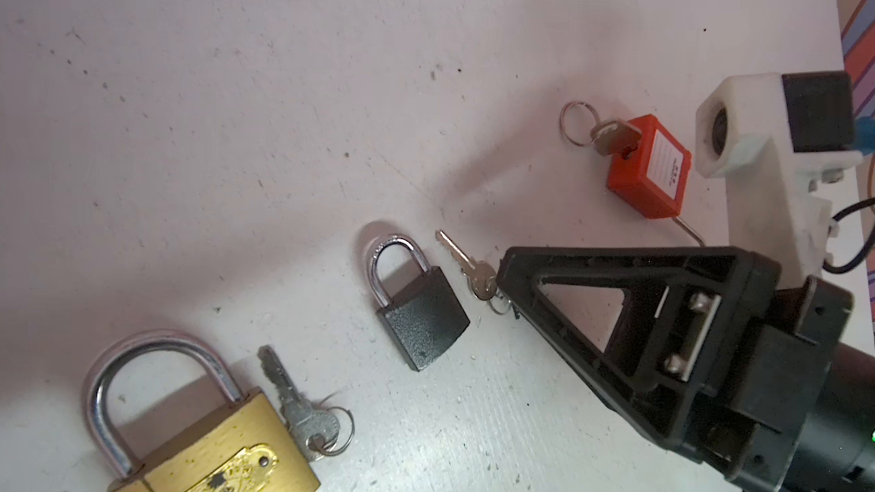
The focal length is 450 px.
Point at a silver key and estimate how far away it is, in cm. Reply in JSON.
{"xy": [295, 409], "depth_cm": 16.7}
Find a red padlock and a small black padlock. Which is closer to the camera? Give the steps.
Red padlock: pixel (649, 168), depth ≈ 24.8 cm
Small black padlock: pixel (424, 318), depth ≈ 18.4 cm
Depths: 18.4 < 24.8
Closer to the camera: small black padlock
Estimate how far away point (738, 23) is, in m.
0.339
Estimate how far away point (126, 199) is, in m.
0.139
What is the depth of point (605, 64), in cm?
25.8
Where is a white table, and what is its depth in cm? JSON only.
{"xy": [232, 77], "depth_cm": 15.4}
